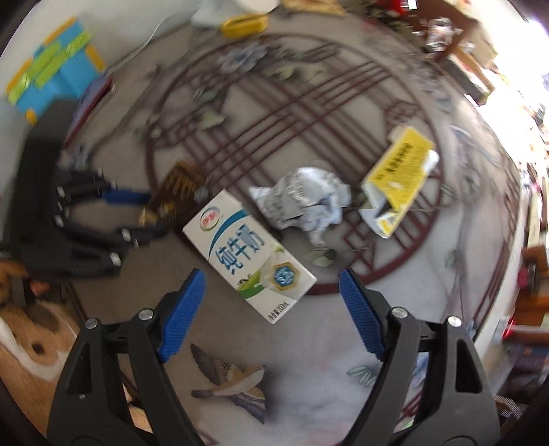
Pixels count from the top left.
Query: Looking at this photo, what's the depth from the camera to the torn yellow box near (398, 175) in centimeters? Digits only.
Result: 17.3
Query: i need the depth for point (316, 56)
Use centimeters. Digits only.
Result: 27.6
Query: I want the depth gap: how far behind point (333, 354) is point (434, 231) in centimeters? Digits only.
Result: 3.2
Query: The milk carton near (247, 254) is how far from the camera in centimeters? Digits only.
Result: 16.5
